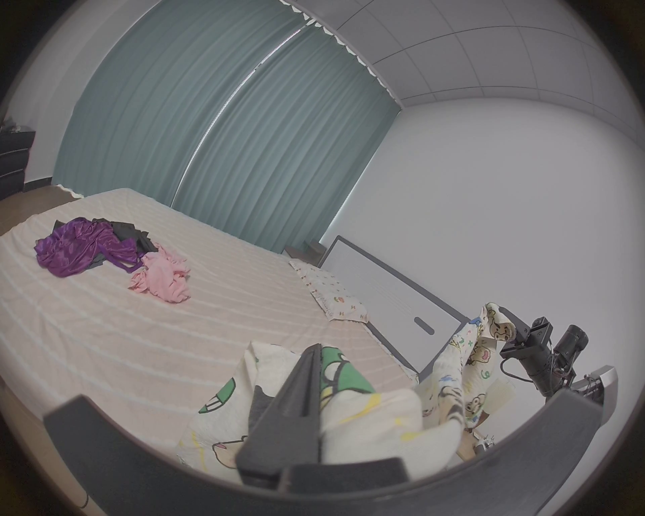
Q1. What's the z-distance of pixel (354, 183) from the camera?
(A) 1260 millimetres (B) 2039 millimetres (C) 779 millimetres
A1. (B)

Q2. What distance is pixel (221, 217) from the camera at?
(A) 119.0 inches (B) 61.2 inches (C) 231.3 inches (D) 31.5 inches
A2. (B)

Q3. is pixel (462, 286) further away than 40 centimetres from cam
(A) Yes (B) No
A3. (A)

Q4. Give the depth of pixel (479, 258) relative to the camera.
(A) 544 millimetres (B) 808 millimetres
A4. (B)

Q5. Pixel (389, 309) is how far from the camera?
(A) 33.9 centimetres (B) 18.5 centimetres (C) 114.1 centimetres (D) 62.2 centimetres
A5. (C)

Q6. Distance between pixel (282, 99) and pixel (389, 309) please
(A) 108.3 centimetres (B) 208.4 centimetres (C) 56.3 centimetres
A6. (B)

